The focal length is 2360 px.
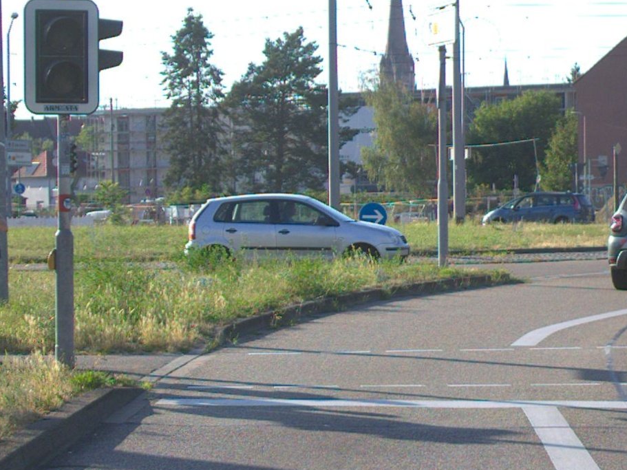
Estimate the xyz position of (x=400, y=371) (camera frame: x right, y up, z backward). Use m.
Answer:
(0.73, -1.15, -19.93)

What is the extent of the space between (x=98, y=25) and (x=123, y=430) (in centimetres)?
620

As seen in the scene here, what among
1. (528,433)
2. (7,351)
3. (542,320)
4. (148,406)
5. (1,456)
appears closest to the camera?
(1,456)

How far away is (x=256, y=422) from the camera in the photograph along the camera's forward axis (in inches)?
626

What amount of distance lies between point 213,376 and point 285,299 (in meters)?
7.88

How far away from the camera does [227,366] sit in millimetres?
20774

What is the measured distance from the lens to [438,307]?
1186 inches

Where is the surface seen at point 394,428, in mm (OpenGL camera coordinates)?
(522, -1250, -15343)

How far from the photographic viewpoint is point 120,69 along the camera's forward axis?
2063 centimetres

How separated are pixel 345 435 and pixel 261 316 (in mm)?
10994

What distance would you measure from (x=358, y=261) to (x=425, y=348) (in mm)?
12920

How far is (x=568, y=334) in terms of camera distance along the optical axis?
2490cm

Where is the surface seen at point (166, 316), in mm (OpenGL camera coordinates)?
(-1556, -849, -24981)

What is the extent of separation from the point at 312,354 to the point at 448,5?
1663 cm

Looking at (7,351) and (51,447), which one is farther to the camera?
(7,351)

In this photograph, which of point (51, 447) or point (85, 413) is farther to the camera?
point (85, 413)

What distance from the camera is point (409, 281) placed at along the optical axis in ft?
109

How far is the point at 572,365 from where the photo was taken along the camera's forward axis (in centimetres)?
2071

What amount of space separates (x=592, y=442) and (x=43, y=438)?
3.47 metres

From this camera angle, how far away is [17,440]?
12930mm

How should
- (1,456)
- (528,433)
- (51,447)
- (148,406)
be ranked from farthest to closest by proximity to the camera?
(148,406) → (528,433) → (51,447) → (1,456)

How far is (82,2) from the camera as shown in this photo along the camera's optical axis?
20.4m

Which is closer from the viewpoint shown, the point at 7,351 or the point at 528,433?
the point at 528,433
